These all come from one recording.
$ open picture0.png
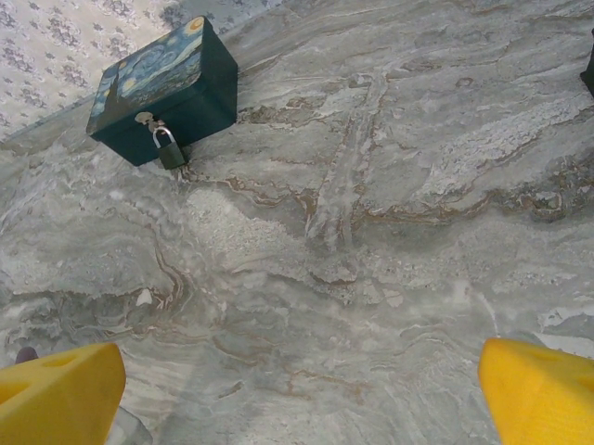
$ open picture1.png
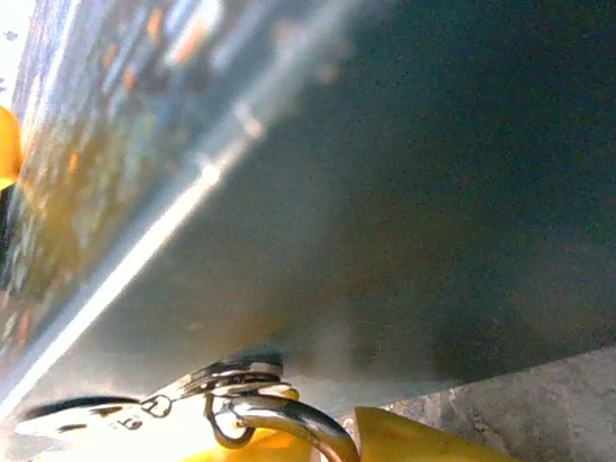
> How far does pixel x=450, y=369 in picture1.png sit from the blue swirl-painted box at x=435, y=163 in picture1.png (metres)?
0.058 m.
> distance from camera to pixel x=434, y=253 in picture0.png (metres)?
0.269 m.
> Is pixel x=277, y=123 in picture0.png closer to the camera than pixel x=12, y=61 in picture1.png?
Yes.
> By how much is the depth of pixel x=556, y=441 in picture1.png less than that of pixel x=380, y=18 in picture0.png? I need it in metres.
0.337 m.
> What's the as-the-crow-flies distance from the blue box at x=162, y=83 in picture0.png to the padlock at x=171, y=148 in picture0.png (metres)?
0.073 m.
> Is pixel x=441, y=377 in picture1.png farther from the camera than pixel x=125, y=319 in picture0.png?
No.
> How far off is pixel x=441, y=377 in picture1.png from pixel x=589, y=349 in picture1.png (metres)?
0.025 m.
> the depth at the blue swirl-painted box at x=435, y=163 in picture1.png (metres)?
0.035 m.
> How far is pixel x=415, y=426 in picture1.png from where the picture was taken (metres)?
0.081 m.
